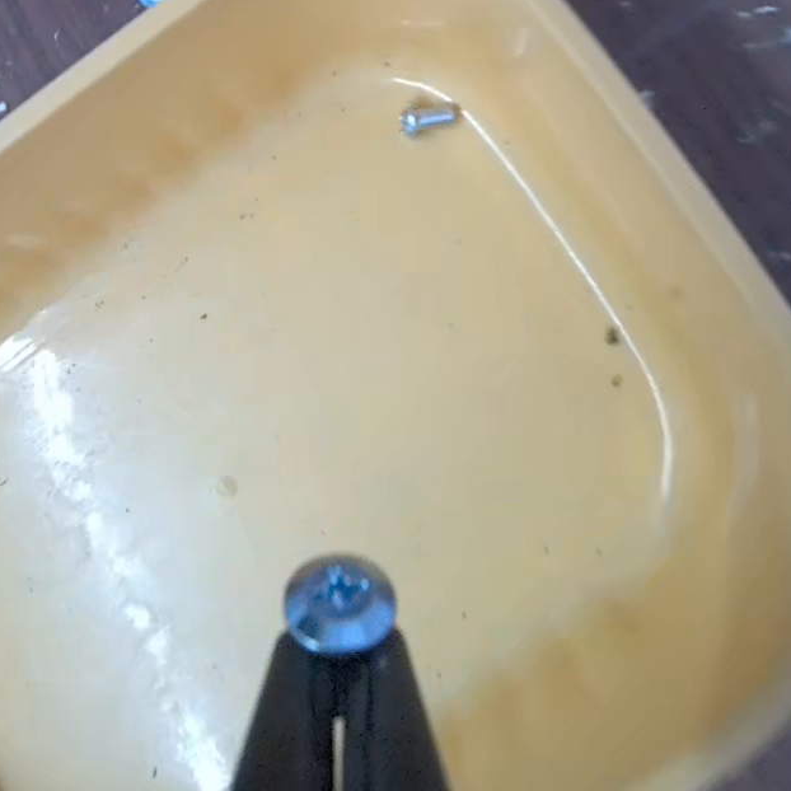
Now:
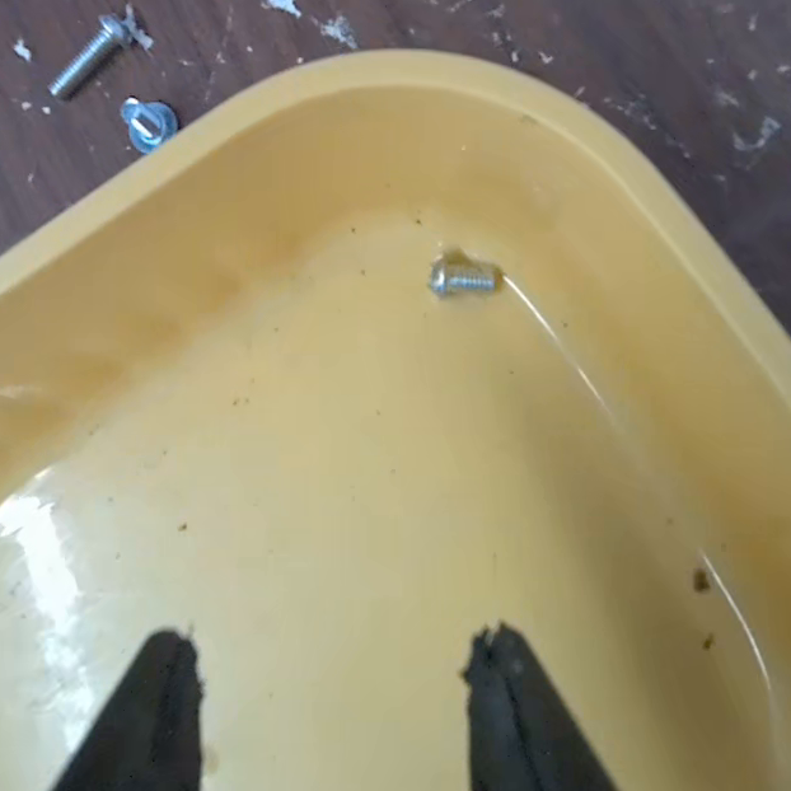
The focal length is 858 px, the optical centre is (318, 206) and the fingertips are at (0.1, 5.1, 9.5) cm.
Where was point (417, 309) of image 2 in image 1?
[389, 140]
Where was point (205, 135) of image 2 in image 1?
out of view
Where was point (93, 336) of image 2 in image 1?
[121, 158]
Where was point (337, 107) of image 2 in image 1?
out of view
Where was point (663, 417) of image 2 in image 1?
[585, 211]
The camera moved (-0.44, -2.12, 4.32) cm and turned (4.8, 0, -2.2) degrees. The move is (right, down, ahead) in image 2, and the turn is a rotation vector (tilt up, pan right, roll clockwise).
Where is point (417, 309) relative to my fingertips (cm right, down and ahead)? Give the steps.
Match in image 1: (389, 140)
Lens distortion: small, but non-square pixels can throw off triangulation
Estimated depth ≈ 18.6 cm
Right of the camera = (x - centre x) × depth / focal length = (417 - 318) × 18.6 / 858 = 2.1 cm
Down from the camera = (y - centre y) × depth / focal length = (309 - 206) × 18.6 / 858 = 2.2 cm
From the fingertips = (right, down, depth) - fingertips = (2.1, 2.2, 18.6) - (0.1, 5.1, 9.5) = (2.0, -2.9, 9.1) cm
If I closed now, would that point be between the fingertips? no
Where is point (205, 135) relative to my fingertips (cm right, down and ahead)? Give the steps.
Match in image 1: out of view, so can't triangulate
Estimated depth ≈ 13.4 cm
Right of the camera = (x - centre x) × depth / focal length = (205 - 318) × 13.4 / 858 = -1.8 cm
Down from the camera = (y - centre y) × depth / focal length = (135 - 206) × 13.4 / 858 = -1.1 cm
From the fingertips = (right, down, depth) - fingertips = (-1.8, -1.1, 13.4) - (0.1, 5.1, 9.5) = (-1.9, -6.2, 3.9) cm
If I closed now, would that point be between the fingertips? no
